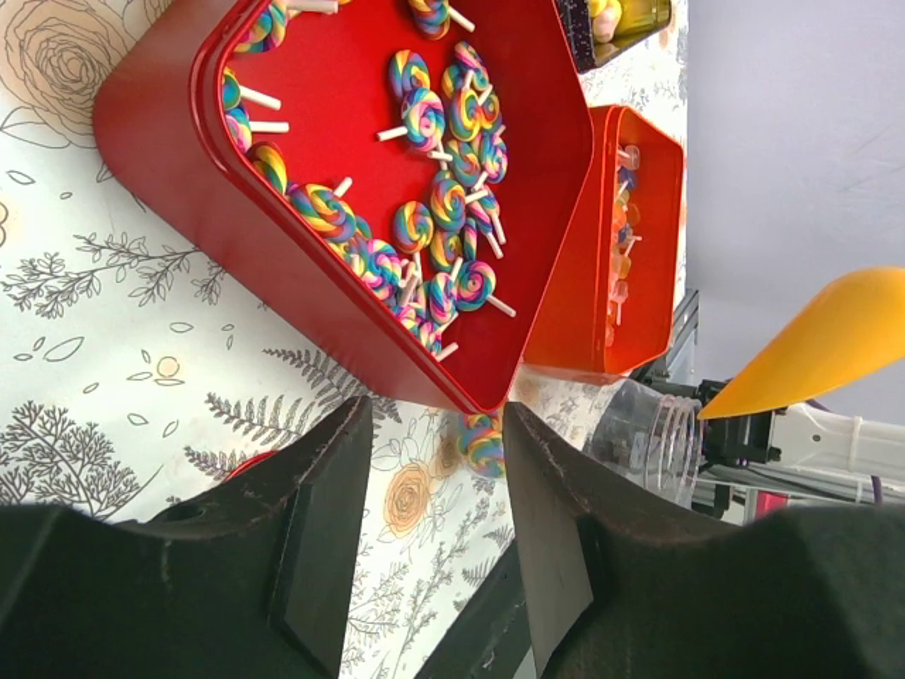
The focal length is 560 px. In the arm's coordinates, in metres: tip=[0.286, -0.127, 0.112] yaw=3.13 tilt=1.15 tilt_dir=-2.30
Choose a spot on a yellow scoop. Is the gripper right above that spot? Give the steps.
Yellow scoop: pixel (846, 333)
Spot straight below the gripper: (223, 374)
Gap right in the picture ≈ 0.188 m
Gap up in the picture ≈ 0.012 m
Picture right, in the arm's axes = (cos(yaw), sin(yaw)) = (cos(3.13), sin(3.13)) = (-1.000, 0.012)
Picture up, in the arm's axes = (-sin(yaw), cos(yaw)) = (-0.012, -1.000)
Move = gap right × picture right + gap up × picture up = 0.188 × (-1.000, 0.012) + 0.012 × (-0.012, -1.000) = (-0.188, -0.010) m
New position = tip + move = (0.286, -0.127) + (-0.188, -0.010) = (0.098, -0.137) m
Length of the move = √((-0.188)² + (-0.010)²) = 0.188 m
Lined up (within 0.02 m)? 0.188 ≥ 0.02, so no
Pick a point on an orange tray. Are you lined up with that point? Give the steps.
Orange tray: pixel (567, 347)
Spot straight below the gripper: (223, 374)
Gap right in the picture ≈ 0.237 m
Gap up in the picture ≈ -0.011 m (measured parallel to the ground, though from here the point appears above the landing spot)
Picture right, in the arm's axes = (cos(yaw), sin(yaw)) = (cos(3.13), sin(3.13)) = (-1.000, 0.012)
Picture up, in the arm's axes = (-sin(yaw), cos(yaw)) = (-0.012, -1.000)
Move = gap right × picture right + gap up × picture up = 0.237 × (-1.000, 0.012) + (-0.011) × (-0.012, -1.000) = (-0.237, 0.014) m
New position = tip + move = (0.286, -0.127) + (-0.237, 0.014) = (0.049, -0.113) m
Length of the move = √((-0.237)² + 0.014²) = 0.237 m
Lined up (within 0.02 m)? 0.237 ≥ 0.02, so no
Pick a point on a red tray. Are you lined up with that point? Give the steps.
Red tray: pixel (164, 142)
Spot straight below the gripper: (223, 374)
Gap right in the picture ≈ -0.040 m
Gap up in the picture ≈ 0.071 m
Picture right, in the arm's axes = (cos(yaw), sin(yaw)) = (cos(3.13), sin(3.13)) = (-1.000, 0.012)
Picture up, in the arm's axes = (-sin(yaw), cos(yaw)) = (-0.012, -1.000)
Move = gap right × picture right + gap up × picture up = -0.040 × (-1.000, 0.012) + 0.071 × (-0.012, -1.000) = (0.039, -0.071) m
New position = tip + move = (0.286, -0.127) + (0.039, -0.071) = (0.325, -0.198) m
Length of the move = √(0.039² + (-0.071)²) = 0.081 m
Lined up (within 0.02 m)? 0.081 ≥ 0.02, so no
